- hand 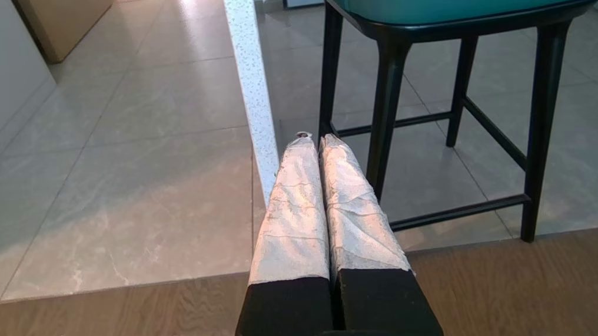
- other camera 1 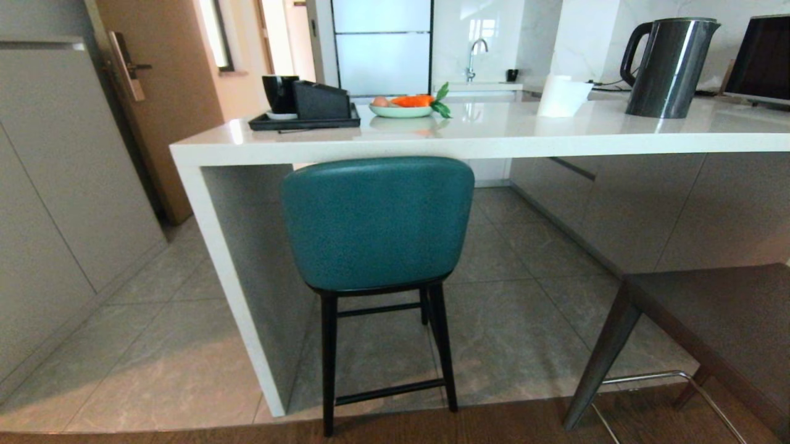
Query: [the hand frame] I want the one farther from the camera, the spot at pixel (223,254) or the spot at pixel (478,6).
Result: spot at pixel (223,254)
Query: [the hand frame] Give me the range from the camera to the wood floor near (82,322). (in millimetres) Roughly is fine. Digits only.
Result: 830
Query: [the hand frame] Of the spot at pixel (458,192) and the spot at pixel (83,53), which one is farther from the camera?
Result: spot at pixel (83,53)
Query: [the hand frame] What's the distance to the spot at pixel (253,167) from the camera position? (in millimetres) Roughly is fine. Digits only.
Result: 1199
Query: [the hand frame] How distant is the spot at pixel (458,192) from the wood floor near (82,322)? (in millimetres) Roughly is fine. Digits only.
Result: 986
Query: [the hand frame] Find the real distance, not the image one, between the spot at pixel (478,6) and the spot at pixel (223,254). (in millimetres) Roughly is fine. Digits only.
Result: 744
